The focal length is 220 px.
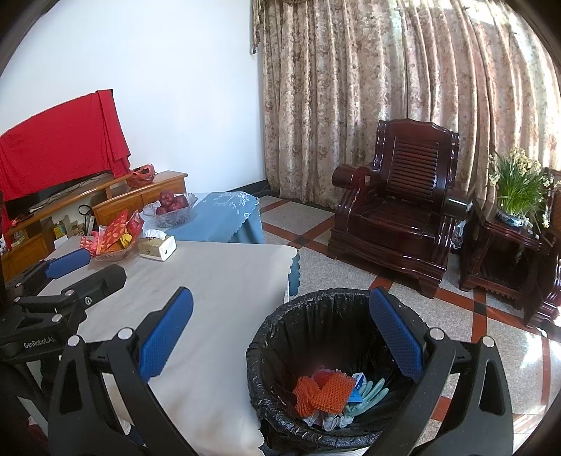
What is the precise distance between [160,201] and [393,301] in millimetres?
953

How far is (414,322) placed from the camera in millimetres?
76

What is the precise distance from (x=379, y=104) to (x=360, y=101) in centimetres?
19.9

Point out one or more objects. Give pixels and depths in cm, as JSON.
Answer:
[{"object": "trash bin", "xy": [281, 337], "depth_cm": 39.0}]

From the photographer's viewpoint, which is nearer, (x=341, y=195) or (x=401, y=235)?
(x=401, y=235)

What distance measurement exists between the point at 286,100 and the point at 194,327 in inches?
91.49

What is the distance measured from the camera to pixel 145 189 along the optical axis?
1.34 m

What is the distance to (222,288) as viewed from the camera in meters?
0.51

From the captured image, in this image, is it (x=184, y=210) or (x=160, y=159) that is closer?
(x=184, y=210)

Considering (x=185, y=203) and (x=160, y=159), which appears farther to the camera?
(x=160, y=159)

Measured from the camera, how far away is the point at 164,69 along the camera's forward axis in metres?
1.39

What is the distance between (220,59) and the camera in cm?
176.9

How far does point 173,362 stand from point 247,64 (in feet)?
9.45

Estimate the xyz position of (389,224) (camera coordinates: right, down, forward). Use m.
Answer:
(0.610, -0.032, 1.106)

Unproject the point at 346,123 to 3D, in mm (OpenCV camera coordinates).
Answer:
(614, -999, 1780)

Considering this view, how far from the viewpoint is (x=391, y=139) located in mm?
1457

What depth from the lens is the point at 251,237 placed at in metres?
1.32

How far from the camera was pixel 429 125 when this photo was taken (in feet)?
3.98
